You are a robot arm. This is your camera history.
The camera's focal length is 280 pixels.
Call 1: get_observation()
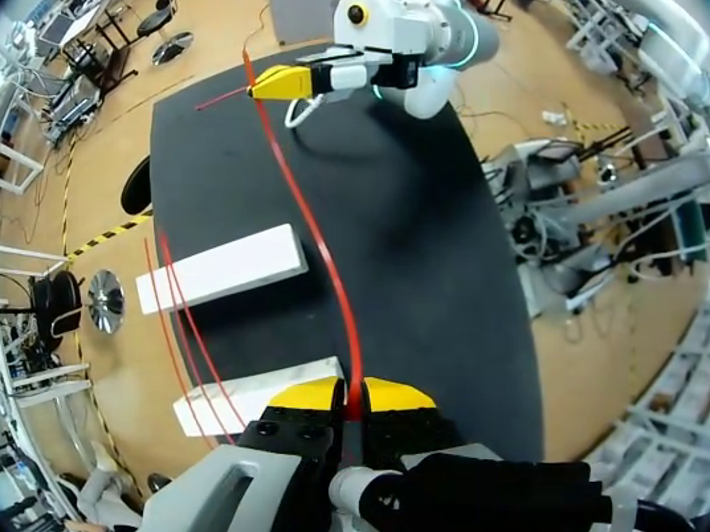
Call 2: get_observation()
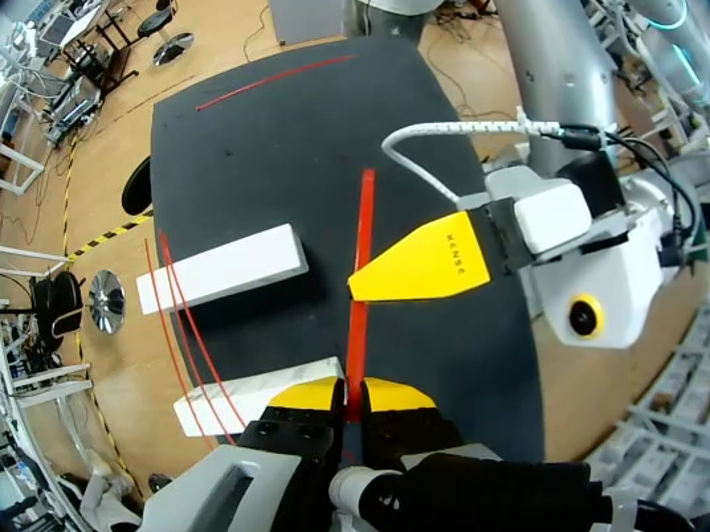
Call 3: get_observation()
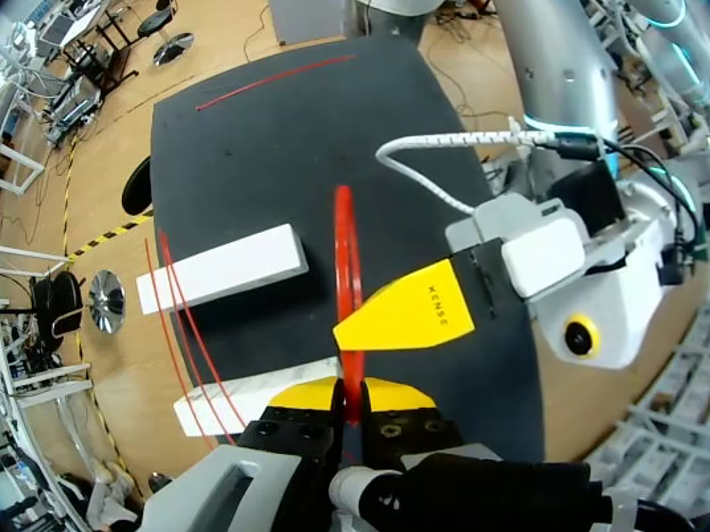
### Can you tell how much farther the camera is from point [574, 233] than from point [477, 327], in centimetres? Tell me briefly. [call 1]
Estimated 51.6 centimeters.

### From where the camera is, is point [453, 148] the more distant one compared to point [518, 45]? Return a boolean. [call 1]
false

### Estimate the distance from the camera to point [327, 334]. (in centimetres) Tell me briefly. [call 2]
47.9 centimeters, roughly.

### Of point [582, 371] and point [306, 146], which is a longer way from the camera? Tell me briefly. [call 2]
Point [582, 371].

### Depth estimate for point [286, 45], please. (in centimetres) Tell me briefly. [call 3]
About 137.9 centimeters from the camera.

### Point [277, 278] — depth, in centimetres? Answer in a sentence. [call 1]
That's 43.7 centimeters.

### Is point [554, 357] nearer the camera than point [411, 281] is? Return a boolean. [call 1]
false

